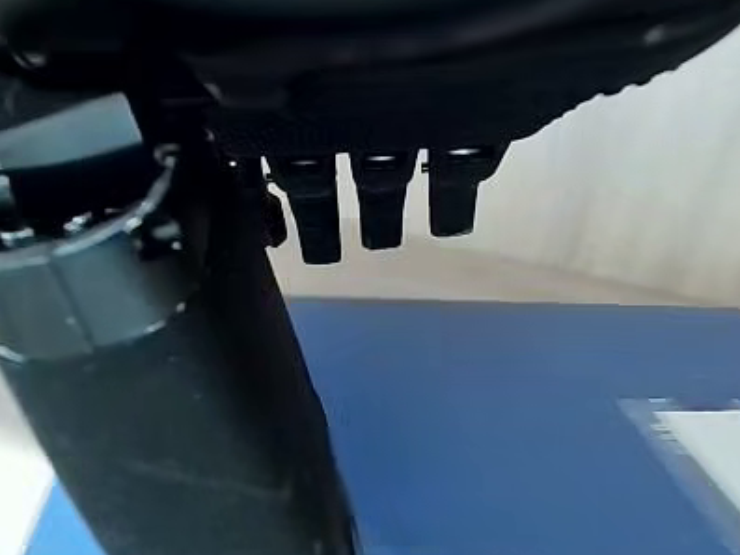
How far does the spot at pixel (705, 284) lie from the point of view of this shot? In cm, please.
~35.6 cm
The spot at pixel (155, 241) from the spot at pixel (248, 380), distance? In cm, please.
~2.0 cm
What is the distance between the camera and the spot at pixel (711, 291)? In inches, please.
~14.1 in
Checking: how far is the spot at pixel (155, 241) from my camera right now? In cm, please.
~5.5 cm
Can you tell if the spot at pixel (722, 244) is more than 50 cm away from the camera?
nope
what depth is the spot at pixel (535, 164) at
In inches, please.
~14.3 in
